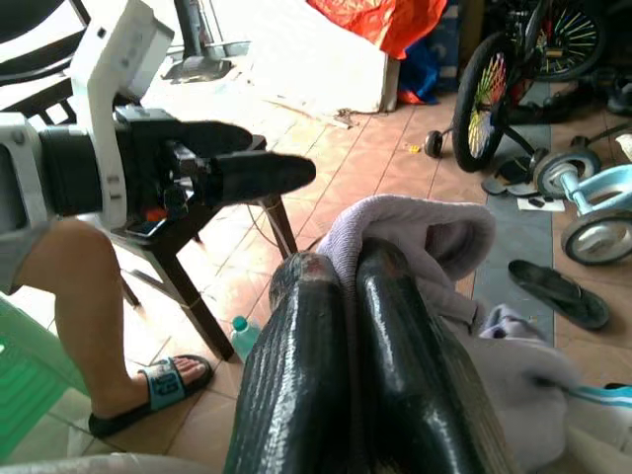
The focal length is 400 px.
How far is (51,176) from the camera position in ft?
0.65

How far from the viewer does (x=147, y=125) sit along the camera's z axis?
214 mm

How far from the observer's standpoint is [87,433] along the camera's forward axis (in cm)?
100.0

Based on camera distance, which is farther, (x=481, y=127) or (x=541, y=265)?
(x=481, y=127)

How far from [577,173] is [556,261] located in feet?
0.89

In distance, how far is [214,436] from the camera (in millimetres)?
930

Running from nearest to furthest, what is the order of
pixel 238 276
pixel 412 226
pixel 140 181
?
pixel 412 226 → pixel 140 181 → pixel 238 276

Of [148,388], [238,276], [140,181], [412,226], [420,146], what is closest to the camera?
[412,226]

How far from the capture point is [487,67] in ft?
3.84

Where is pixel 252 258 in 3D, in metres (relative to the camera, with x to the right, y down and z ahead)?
(-0.203, 0.082, 1.284)

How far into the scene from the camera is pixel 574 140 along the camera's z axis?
125.3 cm

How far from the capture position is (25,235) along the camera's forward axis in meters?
0.20

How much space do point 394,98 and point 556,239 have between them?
941 mm

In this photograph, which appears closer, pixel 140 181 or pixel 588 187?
pixel 140 181

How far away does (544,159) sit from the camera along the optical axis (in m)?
1.14

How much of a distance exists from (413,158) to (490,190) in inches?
12.79

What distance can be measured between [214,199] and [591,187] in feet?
3.80

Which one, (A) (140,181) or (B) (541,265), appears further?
(B) (541,265)

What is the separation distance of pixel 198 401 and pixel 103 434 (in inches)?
9.46

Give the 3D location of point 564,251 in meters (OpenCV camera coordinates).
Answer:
(0.625, 0.047, 1.011)

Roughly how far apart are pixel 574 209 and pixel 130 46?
1.26 meters

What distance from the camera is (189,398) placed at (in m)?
1.01

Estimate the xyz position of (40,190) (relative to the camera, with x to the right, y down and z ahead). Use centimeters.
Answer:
(-13.1, -2.0, 19.2)
